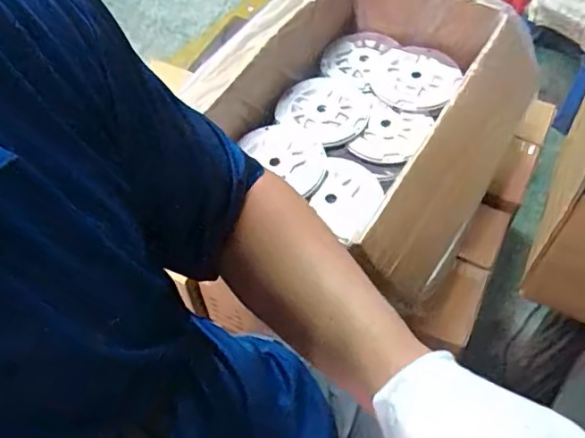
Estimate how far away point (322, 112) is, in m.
0.830
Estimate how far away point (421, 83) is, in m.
0.856
